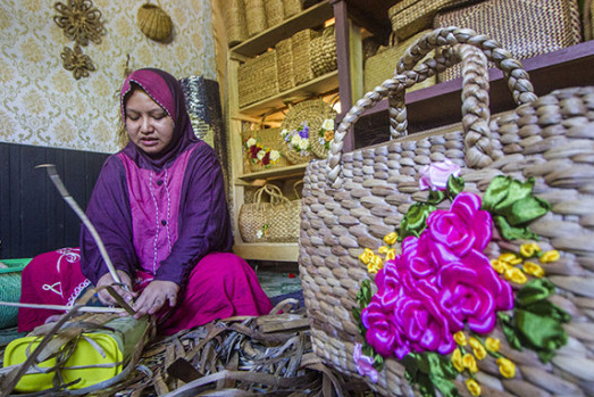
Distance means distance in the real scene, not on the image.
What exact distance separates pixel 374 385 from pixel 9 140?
2.23m

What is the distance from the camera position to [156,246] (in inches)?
48.4

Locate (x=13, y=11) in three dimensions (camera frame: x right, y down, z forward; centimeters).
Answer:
(-149, -98, 201)

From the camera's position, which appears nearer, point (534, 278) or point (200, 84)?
point (534, 278)

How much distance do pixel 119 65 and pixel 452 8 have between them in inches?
81.3

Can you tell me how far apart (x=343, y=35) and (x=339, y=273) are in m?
1.30

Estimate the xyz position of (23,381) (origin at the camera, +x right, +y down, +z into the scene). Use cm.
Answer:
(-47, 32, 63)

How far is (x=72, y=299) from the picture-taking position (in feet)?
3.96

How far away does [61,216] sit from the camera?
1.99m

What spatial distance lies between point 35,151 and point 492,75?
216cm

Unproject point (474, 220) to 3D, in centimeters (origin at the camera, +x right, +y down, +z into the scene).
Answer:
(16, 2, 31)

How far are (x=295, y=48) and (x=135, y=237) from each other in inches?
62.8

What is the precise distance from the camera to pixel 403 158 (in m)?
0.39

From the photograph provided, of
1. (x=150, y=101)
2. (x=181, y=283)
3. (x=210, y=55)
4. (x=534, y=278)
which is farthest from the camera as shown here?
(x=210, y=55)

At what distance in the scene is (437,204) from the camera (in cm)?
35

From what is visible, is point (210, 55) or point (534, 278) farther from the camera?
point (210, 55)

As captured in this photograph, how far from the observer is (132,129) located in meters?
1.27

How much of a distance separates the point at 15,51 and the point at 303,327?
7.13 ft

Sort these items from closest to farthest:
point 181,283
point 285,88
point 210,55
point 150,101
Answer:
point 181,283, point 150,101, point 285,88, point 210,55

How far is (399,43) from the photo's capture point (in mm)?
1424

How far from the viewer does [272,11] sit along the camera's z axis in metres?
2.43

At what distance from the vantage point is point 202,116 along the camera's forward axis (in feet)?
8.27

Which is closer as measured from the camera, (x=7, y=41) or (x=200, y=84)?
(x=7, y=41)
